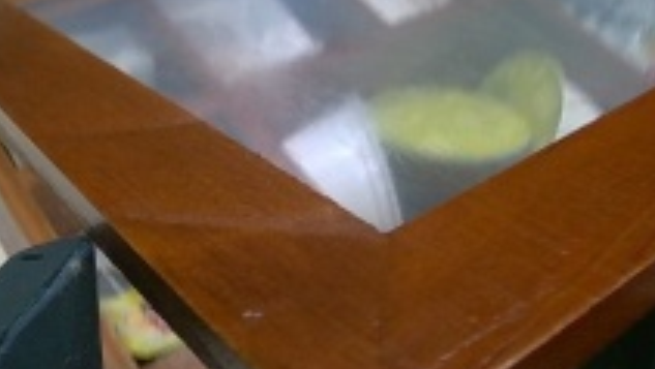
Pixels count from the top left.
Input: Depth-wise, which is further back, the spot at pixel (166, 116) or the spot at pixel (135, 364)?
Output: The spot at pixel (135, 364).
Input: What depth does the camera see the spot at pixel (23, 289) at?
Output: 3.1 in.
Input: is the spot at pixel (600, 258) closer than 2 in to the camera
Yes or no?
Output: No.
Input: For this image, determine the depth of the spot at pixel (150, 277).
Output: 3.2 in.
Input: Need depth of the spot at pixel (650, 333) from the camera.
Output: 3.2 in.
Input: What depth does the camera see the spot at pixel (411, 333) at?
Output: 2.7 in.
